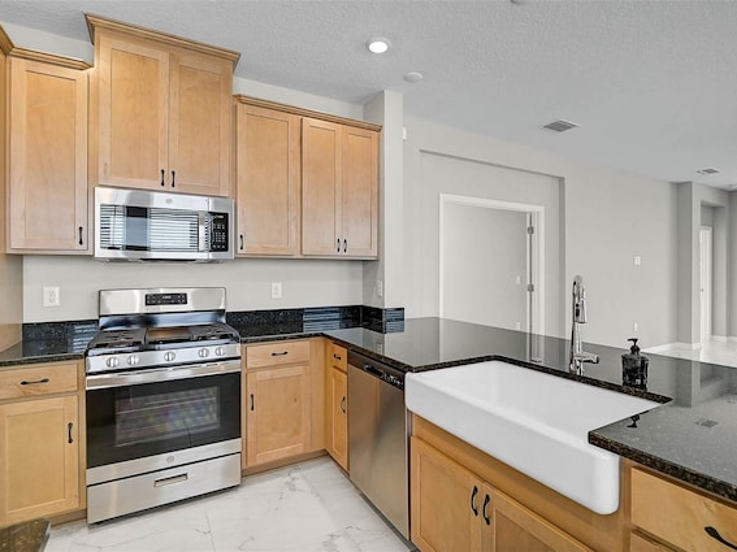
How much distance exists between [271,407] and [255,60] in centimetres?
228

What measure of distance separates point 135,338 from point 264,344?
702mm

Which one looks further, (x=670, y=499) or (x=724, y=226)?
(x=724, y=226)

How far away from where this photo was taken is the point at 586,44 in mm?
2562

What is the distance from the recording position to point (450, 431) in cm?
156

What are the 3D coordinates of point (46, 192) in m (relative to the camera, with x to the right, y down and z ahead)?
(-1.73, -0.45, 2.33)

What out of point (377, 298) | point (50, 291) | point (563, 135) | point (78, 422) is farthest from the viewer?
point (563, 135)

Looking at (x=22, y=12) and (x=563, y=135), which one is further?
(x=563, y=135)

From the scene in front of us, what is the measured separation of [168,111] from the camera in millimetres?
2588

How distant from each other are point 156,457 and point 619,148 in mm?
5276

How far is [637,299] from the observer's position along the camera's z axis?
606 centimetres

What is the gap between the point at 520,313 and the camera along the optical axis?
5081mm

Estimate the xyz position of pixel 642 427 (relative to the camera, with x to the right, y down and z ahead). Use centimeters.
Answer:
(74, 41, 112)

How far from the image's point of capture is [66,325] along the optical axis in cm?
264

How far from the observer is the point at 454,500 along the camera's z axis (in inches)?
63.0

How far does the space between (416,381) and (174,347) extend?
4.50 ft

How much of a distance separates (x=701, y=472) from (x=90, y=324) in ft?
10.0

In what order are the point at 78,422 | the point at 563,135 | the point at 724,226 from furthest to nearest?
the point at 724,226 > the point at 563,135 > the point at 78,422

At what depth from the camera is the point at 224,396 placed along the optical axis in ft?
8.15

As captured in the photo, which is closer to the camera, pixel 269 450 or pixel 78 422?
pixel 78 422

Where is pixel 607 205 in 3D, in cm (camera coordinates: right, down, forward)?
(323, -95, 558)

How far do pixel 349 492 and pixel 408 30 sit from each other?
108 inches

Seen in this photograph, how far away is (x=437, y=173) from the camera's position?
4.16 meters
